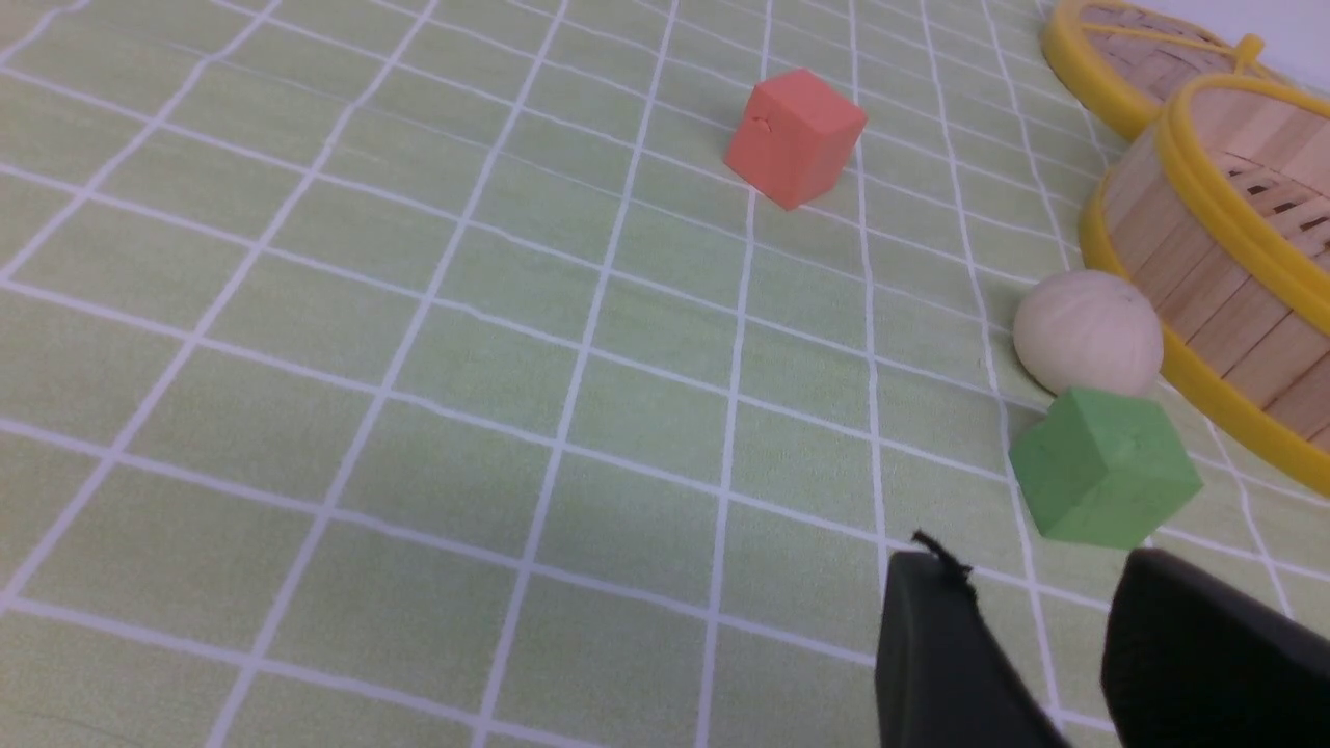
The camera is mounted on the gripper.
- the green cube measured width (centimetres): 5.2
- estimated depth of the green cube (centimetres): 26.9
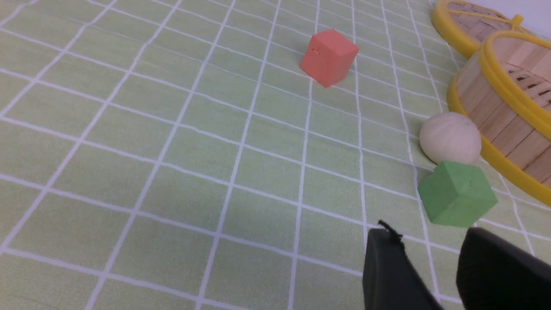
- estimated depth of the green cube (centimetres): 26.9
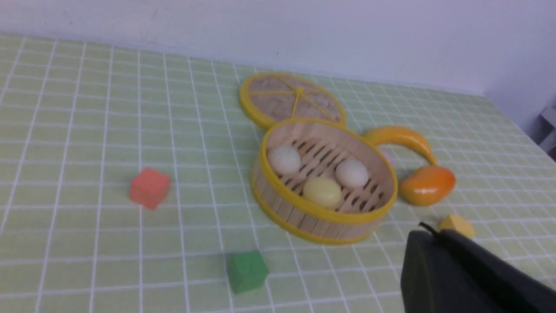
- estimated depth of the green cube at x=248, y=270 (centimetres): 44.3
